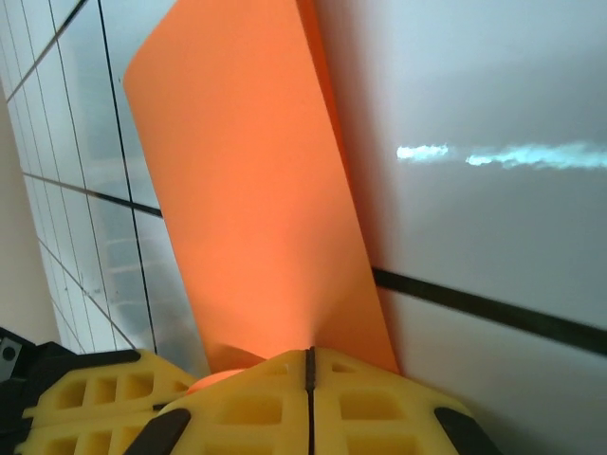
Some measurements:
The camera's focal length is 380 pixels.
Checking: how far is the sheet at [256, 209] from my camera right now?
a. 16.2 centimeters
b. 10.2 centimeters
b
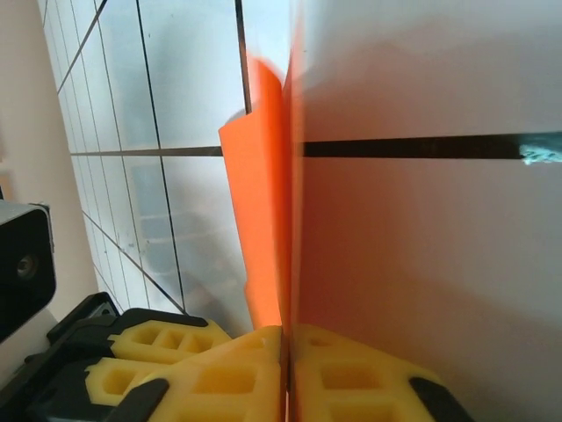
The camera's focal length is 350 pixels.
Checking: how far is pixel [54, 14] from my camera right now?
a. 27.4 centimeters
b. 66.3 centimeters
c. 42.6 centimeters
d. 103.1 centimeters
c
